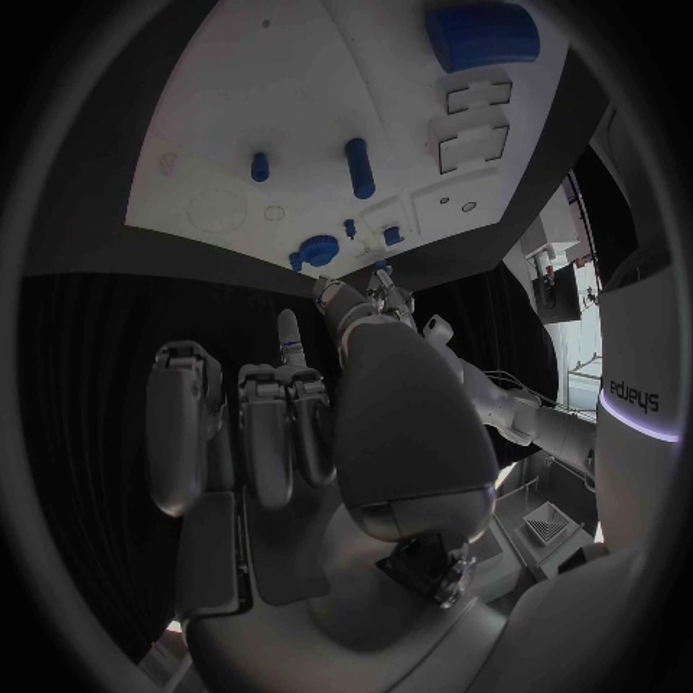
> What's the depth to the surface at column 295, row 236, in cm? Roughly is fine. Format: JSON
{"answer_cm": 24}
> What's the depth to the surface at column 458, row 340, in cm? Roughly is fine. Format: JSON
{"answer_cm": 117}
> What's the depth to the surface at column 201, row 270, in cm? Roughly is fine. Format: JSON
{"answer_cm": 25}
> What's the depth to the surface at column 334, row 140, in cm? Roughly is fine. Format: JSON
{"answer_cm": 11}
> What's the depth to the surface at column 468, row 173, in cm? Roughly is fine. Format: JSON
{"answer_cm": 16}
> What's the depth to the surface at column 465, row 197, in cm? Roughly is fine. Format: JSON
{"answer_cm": 19}
